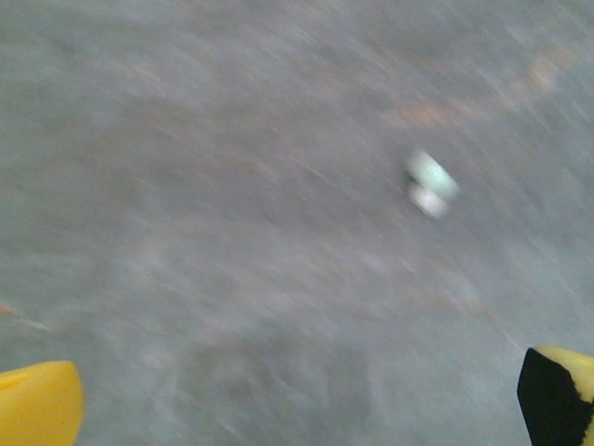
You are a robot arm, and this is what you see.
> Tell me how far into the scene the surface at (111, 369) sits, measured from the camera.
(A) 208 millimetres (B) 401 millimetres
A
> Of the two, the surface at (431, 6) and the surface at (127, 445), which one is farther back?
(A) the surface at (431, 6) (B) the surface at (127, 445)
A
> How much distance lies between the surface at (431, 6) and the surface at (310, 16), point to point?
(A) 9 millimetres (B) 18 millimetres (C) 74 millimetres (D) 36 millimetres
C
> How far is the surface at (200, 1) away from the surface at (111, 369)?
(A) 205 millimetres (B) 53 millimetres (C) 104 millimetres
A
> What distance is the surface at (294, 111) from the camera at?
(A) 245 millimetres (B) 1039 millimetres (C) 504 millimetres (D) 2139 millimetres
A
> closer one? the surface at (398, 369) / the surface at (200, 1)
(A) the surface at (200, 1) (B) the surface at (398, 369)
B
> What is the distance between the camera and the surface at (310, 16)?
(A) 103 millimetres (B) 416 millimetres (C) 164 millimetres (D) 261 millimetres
D
